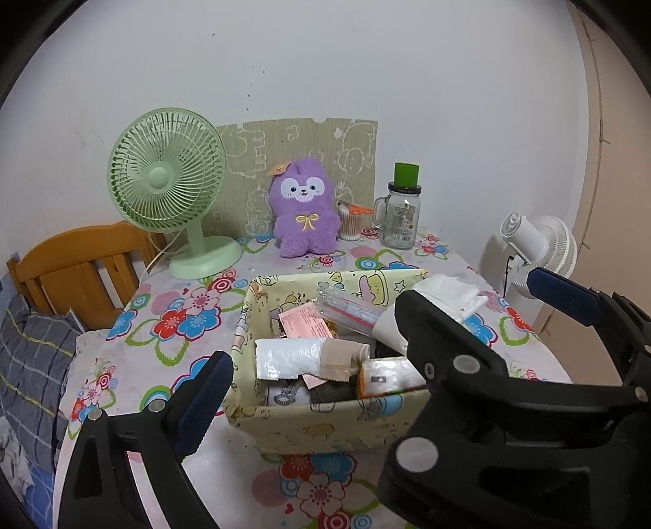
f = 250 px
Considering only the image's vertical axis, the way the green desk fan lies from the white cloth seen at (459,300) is up.
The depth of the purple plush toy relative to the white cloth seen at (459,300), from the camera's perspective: farther.
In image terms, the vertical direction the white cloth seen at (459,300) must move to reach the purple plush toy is up.
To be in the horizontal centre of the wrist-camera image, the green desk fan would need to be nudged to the right.
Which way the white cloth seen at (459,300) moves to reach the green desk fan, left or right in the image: left.
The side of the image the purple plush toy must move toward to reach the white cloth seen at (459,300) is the right.
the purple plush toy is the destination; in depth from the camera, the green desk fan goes farther
